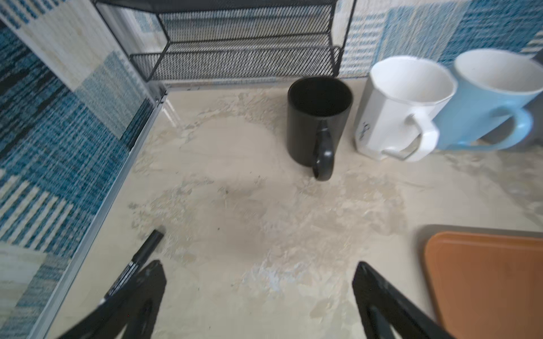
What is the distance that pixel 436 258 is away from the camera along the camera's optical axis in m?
0.21

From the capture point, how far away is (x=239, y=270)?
0.23 metres

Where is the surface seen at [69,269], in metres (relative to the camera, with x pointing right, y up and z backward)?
(-0.285, -0.149, -0.283)

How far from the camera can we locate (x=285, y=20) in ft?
1.14

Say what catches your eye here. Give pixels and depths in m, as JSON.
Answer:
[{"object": "black marker", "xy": [137, 262], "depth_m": 0.237}]

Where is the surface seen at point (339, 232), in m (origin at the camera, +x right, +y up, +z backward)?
(0.100, -0.081, -0.240)

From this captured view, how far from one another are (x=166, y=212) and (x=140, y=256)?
0.199 feet

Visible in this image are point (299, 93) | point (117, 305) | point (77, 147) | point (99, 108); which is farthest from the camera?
point (99, 108)

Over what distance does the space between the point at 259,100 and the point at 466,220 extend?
355mm

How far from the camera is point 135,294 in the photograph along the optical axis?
71 mm

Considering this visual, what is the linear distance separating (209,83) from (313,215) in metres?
0.37

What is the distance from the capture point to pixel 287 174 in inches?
11.58

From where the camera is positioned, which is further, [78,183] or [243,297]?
[78,183]

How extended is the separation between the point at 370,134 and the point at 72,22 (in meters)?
0.49

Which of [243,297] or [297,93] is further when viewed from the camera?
[297,93]

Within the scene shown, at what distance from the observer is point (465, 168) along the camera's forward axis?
267 millimetres

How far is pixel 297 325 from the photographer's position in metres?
0.20

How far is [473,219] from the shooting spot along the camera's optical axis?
23.1 cm
